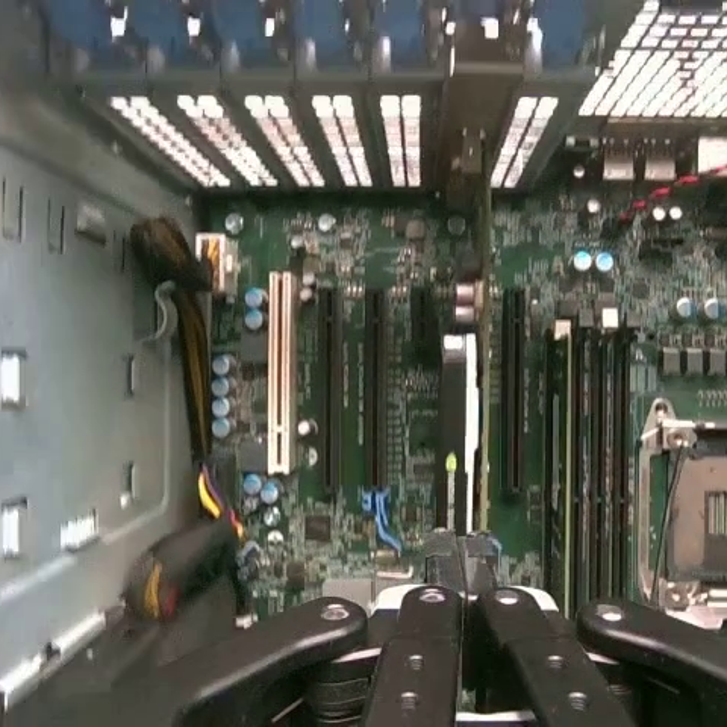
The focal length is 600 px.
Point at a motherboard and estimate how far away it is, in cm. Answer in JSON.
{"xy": [397, 244], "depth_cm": 27.1}
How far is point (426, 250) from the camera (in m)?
0.27
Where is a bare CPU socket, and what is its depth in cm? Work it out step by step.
Position in the image: (721, 517)
Endpoints: (720, 621), (722, 419)
Span in pixels = sqrt((722 - 720)^2 + (621 - 419)^2) = 202 px
Physical span ≈ 8.8 cm
Depth = focal length * physical span / span in pixels = 600 * 8.8 / 202 = 26.1 cm
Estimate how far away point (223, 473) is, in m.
0.25
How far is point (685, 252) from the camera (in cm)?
27.0
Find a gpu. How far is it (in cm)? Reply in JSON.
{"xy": [459, 426], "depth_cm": 19.1}
